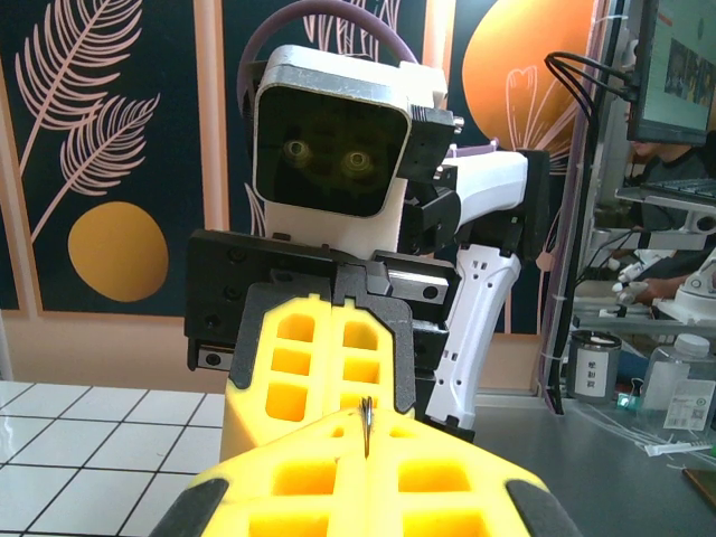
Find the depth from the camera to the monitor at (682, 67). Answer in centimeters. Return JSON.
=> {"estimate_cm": 59.5}
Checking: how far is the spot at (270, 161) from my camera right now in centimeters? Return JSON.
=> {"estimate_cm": 13.6}
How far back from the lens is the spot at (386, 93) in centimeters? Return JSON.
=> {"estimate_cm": 12.3}
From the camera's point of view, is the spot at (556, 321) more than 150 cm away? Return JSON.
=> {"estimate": false}
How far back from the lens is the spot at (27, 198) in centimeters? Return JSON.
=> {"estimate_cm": 75.1}
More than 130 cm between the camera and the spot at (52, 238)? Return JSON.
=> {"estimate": false}
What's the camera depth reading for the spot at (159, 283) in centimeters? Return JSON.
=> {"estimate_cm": 78.7}
